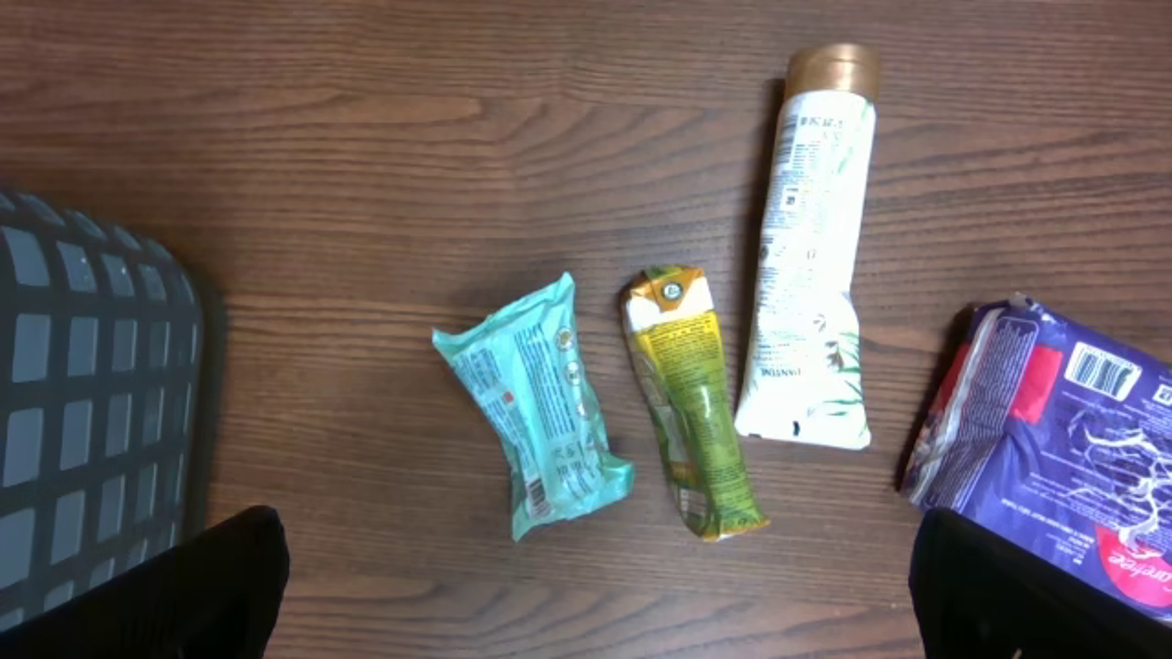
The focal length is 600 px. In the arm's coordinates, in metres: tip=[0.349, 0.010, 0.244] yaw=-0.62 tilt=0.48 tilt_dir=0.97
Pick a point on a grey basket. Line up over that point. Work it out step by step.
Grey basket: at (99, 301)
Going straight down, the gripper lands at: (590, 406)
Offset right in the picture ≈ -0.199 m
Offset up in the picture ≈ 0.048 m
Picture right, in the arm's axes = (cos(yaw), sin(yaw)) = (cos(-0.62), sin(-0.62)) = (0.814, -0.581)
Picture up, in the arm's axes = (-sin(yaw), cos(yaw)) = (0.581, 0.814)
Move = offset right * picture right + offset up * picture up = -0.199 * (0.814, -0.581) + 0.048 * (0.581, 0.814) = (-0.134, 0.155) m
Target = tip + move = (0.349, 0.010) + (-0.134, 0.155) = (0.215, 0.165) m
Distance to move = sqrt((-0.134)^2 + 0.155^2) = 0.205 m
Lined up before moving (within 0.02 m)? 0.205 >= 0.02, so no
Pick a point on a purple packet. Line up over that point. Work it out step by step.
Purple packet: at (1044, 445)
Going straight down, the gripper lands at: (590, 406)
Offset right in the picture ≈ 0.219 m
Offset up in the picture ≈ -0.014 m
Picture right, in the arm's axes = (cos(yaw), sin(yaw)) = (cos(-0.62), sin(-0.62)) = (0.814, -0.581)
Picture up, in the arm's axes = (-sin(yaw), cos(yaw)) = (0.581, 0.814)
Move = offset right * picture right + offset up * picture up = 0.219 * (0.814, -0.581) + (-0.014) * (0.581, 0.814) = (0.170, -0.139) m
Target = tip + move = (0.349, 0.010) + (0.170, -0.139) = (0.519, -0.129) m
Distance to move = sqrt(0.170^2 + (-0.139)^2) = 0.220 m
Lined up before moving (within 0.02 m)? 0.220 >= 0.02, so no
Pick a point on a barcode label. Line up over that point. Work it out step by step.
Barcode label: at (1101, 372)
Going straight down, the gripper lands at: (590, 406)
Offset right in the picture ≈ 0.245 m
Offset up in the picture ≈ 0.022 m
Picture right, in the arm's axes = (cos(yaw), sin(yaw)) = (cos(-0.62), sin(-0.62)) = (0.814, -0.581)
Picture up, in the arm's axes = (-sin(yaw), cos(yaw)) = (0.581, 0.814)
Move = offset right * picture right + offset up * picture up = 0.245 * (0.814, -0.581) + 0.022 * (0.581, 0.814) = (0.212, -0.124) m
Target = tip + move = (0.349, 0.010) + (0.212, -0.124) = (0.561, -0.114) m
Distance to move = sqrt(0.212^2 + (-0.124)^2) = 0.246 m
Lined up before moving (within 0.02 m)? 0.246 >= 0.02, so no
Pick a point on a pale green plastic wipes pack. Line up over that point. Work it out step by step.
Pale green plastic wipes pack: at (515, 357)
Going straight down, the gripper lands at: (590, 406)
Offset right in the picture ≈ -0.040 m
Offset up in the picture ≈ 0.025 m
Picture right, in the arm's axes = (cos(yaw), sin(yaw)) = (cos(-0.62), sin(-0.62)) = (0.814, -0.581)
Picture up, in the arm's axes = (-sin(yaw), cos(yaw)) = (0.581, 0.814)
Move = offset right * picture right + offset up * picture up = -0.040 * (0.814, -0.581) + 0.025 * (0.581, 0.814) = (-0.018, 0.044) m
Target = tip + move = (0.349, 0.010) + (-0.018, 0.044) = (0.331, 0.054) m
Distance to move = sqrt((-0.018)^2 + 0.044^2) = 0.048 m
Lined up before moving (within 0.02 m)? 0.048 >= 0.02, so no
